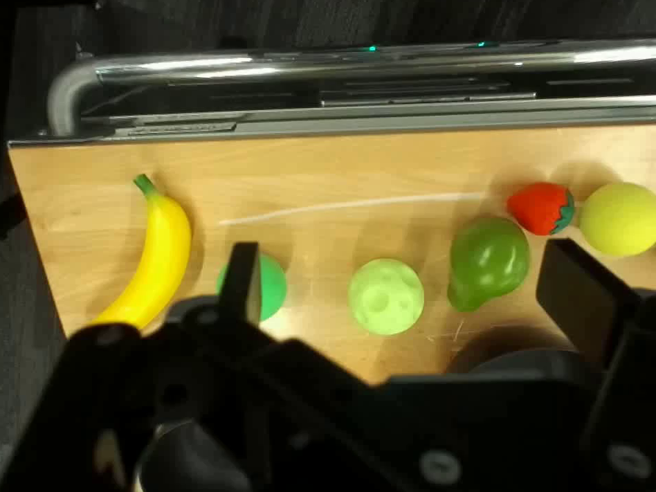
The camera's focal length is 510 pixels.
Give the depth of the plain yellow ball at 622,219 relative to the camera. No need to be exact.
38 centimetres.

Is the separation between the small red strawberry at 535,205 and the camera under 60 centimetres? Yes or no?
Yes.

Give the depth of the pale wooden tabletop at 324,170 relative to the camera. No need to be exact.
41 centimetres.

Looking at this photo, would you say the point at 234,113 is nearer to the camera than the point at 53,55? Yes or no?
Yes.

Which one's nearer, the point at 343,386 or the point at 52,128?
The point at 343,386.

Find the distance between the point at 322,269 and the camera. No need to be exact.
44 centimetres.

